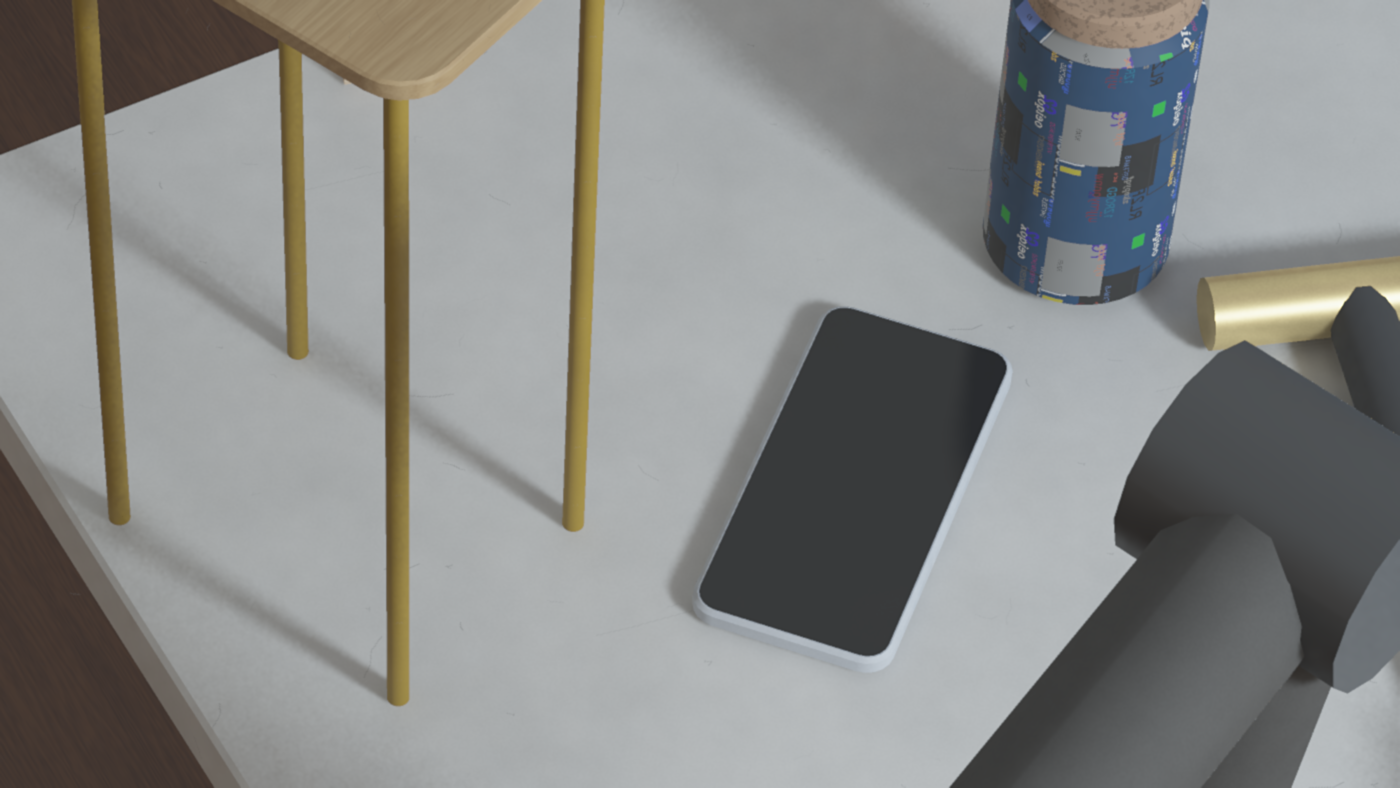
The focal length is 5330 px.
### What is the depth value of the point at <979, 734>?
1.80 metres.

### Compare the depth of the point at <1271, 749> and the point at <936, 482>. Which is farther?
The point at <936, 482>.

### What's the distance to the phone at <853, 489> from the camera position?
1.86 metres.

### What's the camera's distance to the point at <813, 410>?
1.88 metres.

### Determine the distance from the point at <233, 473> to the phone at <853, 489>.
0.22 metres.

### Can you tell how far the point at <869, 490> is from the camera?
1.86 metres.

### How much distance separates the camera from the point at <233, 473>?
1.86 metres.

